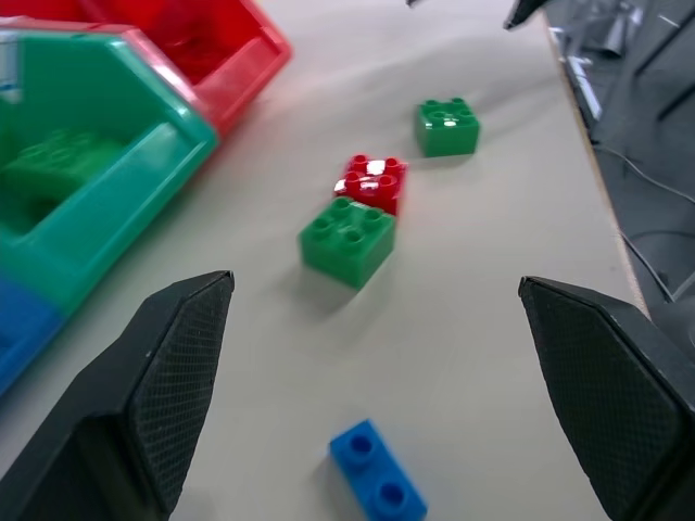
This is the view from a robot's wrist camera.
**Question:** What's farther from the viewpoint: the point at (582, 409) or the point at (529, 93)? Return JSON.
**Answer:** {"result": "point at (529, 93)"}

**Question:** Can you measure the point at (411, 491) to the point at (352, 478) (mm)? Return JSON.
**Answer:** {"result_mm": 17}

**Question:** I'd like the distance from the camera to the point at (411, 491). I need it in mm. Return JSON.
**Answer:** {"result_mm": 119}

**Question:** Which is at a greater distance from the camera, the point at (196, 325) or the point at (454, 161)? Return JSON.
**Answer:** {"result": "point at (454, 161)"}

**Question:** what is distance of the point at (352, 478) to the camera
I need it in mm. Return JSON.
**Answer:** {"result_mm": 122}

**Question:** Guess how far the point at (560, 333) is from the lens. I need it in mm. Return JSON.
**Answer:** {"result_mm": 86}

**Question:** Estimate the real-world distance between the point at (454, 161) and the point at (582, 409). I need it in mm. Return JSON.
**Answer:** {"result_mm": 187}

